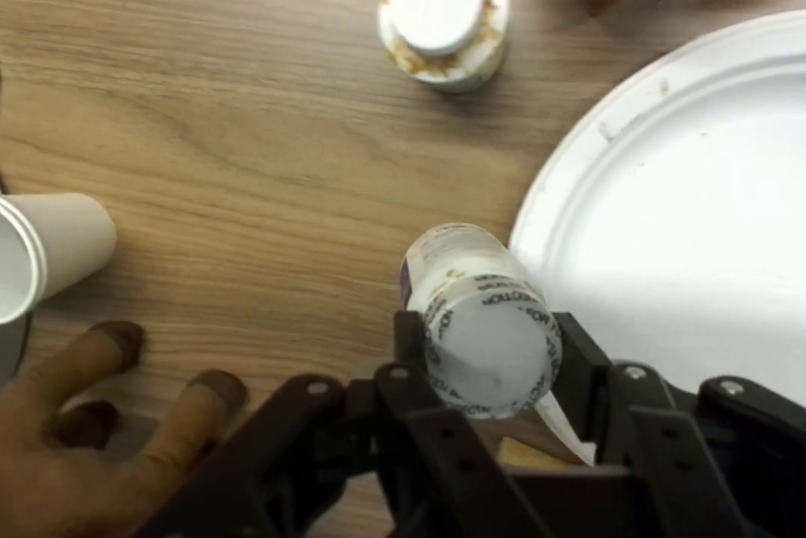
If your eyes travel down the frame, which of the white bottle at [494, 344] or the paper cup at [10, 247] is the final one they meet?
(A) the white bottle
(B) the paper cup
A
If we want the white bottle at [494, 344] and the paper cup at [10, 247] less likely to touch, which way should the white bottle at [494, 344] be nudged sideways in the picture, left or right?
(A) left
(B) right
B
For a vector drawn from the paper cup at [10, 247] to the white bottle at [494, 344] in image coordinates, does its horizontal component point right or left?
(A) right
(B) left
A
Suppose the paper cup at [10, 247] and the white bottle at [494, 344] were shifted, keeping their distances from the camera, so it looked straight through both. Which would be in front, the white bottle at [494, 344] or the paper cup at [10, 247]?
(A) the white bottle
(B) the paper cup
A
If objects were handed over in order from the top of the image to the bottom, which of the white bottle at [494, 344] or the paper cup at [10, 247] would be handed over last?
(A) the white bottle
(B) the paper cup
A
